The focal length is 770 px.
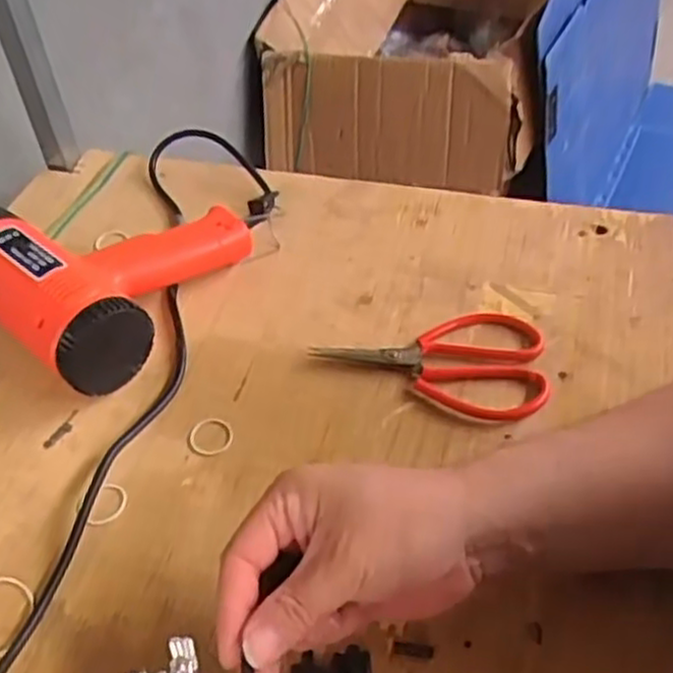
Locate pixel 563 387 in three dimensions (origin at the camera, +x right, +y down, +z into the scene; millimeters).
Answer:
(153, 35, 528)

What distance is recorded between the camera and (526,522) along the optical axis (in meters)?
0.375

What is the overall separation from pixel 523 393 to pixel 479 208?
20.6 cm

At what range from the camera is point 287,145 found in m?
1.457

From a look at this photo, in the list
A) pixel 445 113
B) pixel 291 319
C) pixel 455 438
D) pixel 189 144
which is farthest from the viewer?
pixel 445 113

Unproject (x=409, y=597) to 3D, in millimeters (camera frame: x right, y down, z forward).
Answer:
(34, 122, 362)

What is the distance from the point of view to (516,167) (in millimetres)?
1397

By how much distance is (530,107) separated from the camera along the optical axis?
134.9cm

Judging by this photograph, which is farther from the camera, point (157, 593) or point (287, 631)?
point (157, 593)

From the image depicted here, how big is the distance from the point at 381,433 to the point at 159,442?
148 mm

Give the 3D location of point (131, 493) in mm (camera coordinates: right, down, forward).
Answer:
(-129, 99, 481)

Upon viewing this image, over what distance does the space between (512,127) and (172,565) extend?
1094 millimetres

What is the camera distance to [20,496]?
485 millimetres

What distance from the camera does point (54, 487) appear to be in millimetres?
492

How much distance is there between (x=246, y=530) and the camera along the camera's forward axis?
36.8 centimetres

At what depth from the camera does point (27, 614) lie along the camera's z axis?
0.433m

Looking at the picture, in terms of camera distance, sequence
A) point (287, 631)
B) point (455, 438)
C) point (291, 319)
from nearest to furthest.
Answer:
point (287, 631) → point (455, 438) → point (291, 319)

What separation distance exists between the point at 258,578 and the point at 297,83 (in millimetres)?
1203

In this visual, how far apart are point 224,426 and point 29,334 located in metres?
0.149

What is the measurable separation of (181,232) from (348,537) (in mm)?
328

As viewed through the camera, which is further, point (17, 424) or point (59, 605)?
point (17, 424)

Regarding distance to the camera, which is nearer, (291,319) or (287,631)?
(287,631)

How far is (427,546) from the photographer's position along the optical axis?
0.356 meters
